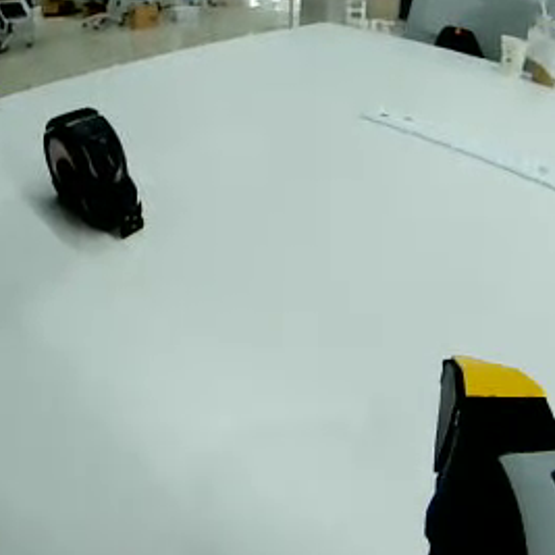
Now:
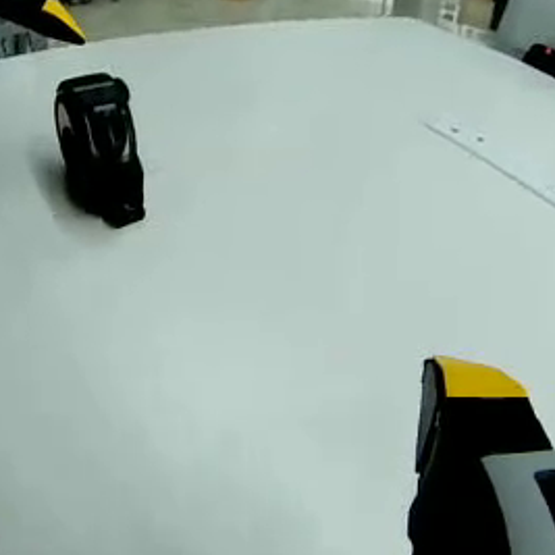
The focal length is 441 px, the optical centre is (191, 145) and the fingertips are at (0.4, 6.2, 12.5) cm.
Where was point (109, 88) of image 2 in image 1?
[95, 119]
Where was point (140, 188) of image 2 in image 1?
[136, 201]
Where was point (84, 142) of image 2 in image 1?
[83, 168]
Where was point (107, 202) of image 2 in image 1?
[110, 217]
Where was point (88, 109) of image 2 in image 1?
[84, 139]
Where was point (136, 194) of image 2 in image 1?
[133, 207]
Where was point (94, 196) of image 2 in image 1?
[97, 214]
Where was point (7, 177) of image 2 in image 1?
[5, 212]
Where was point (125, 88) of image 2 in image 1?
[104, 119]
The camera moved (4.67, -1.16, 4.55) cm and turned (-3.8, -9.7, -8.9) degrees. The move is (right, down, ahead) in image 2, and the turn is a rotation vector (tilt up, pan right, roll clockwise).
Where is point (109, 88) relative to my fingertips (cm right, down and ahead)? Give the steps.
Same point in image 1: (95, 119)
Lens distortion: small
Corrected for the turn = (95, 119) rotated by (3.8, 9.7, 8.9) degrees = (178, 82)
Shift in x = 178 - 109 = 69 px
Pixels from centre = 178 - 191 = -13 px
Depth = (focal length * move right - pixels from centre * move ahead) / shift = (441 * 4.67 - (-13) * 4.55) / 69 = (2059.47 - (-59.15)) / 69 = 2118.62 / 69 = 30.7 cm
Right of the camera = (x - centre x) * depth / focal length = (109 - 191) * 30.7 / 441 = -5.7 cm
Down from the camera = (y - centre y) * depth / focal length = (88 - 145) * 30.7 / 441 = -4.0 cm
From the fingertips = (right, down, depth) - fingertips = (-5.7, -4.0, 30.7) - (0.4, 6.2, 12.5) = (-6.1, -10.2, 18.2) cm
Between the fingers? no
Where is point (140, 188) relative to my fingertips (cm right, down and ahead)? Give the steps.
Same point in image 1: (136, 201)
Lens distortion: small
Corrected for the turn = (136, 201) rotated by (3.8, 9.7, 8.9) degrees = (205, 168)
Shift in x = 205 - 140 = 65 px
Pixels from centre = 205 - 191 = 14 px
Depth = (focal length * move right - pixels from centre * move ahead) / shift = (441 * 4.67 - 14 * 4.55) / 65 = (2059.47 - 63.7) / 65 = 1995.77 / 65 = 30.7 cm
Right of the camera = (x - centre x) * depth / focal length = (140 - 191) * 30.7 / 441 = -3.6 cm
Down from the camera = (y - centre y) * depth / focal length = (188 - 145) * 30.7 / 441 = 3.0 cm
From the fingertips = (right, down, depth) - fingertips = (-3.6, 3.0, 30.7) - (0.4, 6.2, 12.5) = (-4.0, -3.2, 18.2) cm
Between the fingers? no
